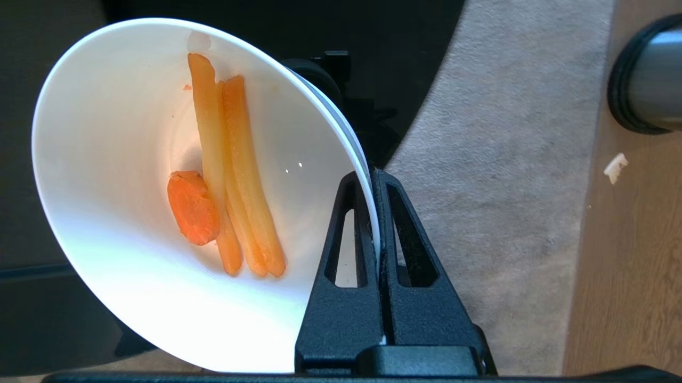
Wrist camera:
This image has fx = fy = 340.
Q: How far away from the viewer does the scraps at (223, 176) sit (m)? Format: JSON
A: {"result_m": 0.135}
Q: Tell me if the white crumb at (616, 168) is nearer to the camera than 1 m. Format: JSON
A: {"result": true}
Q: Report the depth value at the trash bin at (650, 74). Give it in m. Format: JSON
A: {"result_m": 0.632}
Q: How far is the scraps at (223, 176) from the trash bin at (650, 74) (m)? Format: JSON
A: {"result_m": 0.824}
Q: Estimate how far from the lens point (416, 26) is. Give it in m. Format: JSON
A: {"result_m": 0.250}
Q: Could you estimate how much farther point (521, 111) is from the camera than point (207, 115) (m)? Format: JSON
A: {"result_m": 0.583}
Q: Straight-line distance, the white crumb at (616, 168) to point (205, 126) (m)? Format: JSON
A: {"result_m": 0.916}
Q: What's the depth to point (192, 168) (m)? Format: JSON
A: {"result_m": 0.152}
